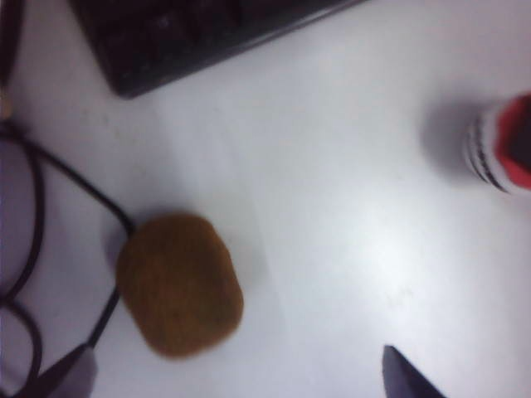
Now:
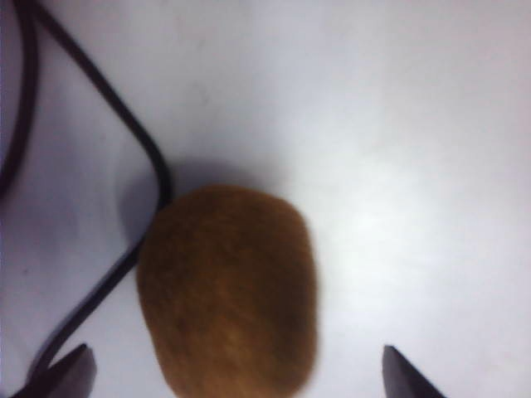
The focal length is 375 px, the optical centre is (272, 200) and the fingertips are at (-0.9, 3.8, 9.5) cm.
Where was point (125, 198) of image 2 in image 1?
[108, 248]
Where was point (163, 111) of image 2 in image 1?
[121, 186]
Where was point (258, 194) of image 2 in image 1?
[183, 217]
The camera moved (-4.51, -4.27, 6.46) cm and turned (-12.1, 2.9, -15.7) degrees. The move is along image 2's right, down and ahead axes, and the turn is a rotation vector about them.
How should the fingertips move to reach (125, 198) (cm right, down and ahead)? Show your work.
In image 1: (108, 248)
Lens distortion: small
Without the rotation = (108, 248) rotated by (12.1, -2.9, 15.7) degrees = (87, 119)
Shift in y = 119 - 198 = -79 px
Pixels from centre = 119 - 200 = -81 px
Depth = (focal length * move down - pixels from centre * move ahead) / shift = (375 * (-4.27) - (-81) * 6.46) / (-79) = (-1601.25 - (-523.26)) / (-79) = -1077.99 / (-79) = 13.6 cm
Right of the camera = (x - centre x) * depth / focal length = (125 - 272) * 13.6 / 375 = -5.3 cm
Down from the camera = (y - centre y) * depth / focal length = (198 - 200) * 13.6 / 375 = -0.1 cm
Offset = (right, down, depth) - fingertips = (-5.3, -0.1, 13.6) - (-0.9, 3.8, 9.5) = (-4.4, -3.9, 4.1) cm
Between the fingers? no
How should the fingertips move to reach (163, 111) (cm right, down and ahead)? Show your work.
In image 1: (121, 186)
Lens distortion: small
Without the rotation = (121, 186) rotated by (12.1, -2.9, 15.7) degrees = (113, 58)
Shift in y = 58 - 111 = -53 px
Pixels from centre = 58 - 200 = -142 px
Depth = (focal length * move down - pixels from centre * move ahead) / shift = (375 * (-4.27) - (-142) * 6.46) / (-53) = (-1601.25 - (-917.32)) / (-53) = -683.93 / (-53) = 12.9 cm
Right of the camera = (x - centre x) * depth / focal length = (163 - 272) * 12.9 / 375 = -3.7 cm
Down from the camera = (y - centre y) * depth / focal length = (111 - 200) * 12.9 / 375 = -3.1 cm
Offset = (right, down, depth) - fingertips = (-3.7, -3.1, 12.9) - (-0.9, 3.8, 9.5) = (-2.8, -6.9, 3.4) cm
Between the fingers? no
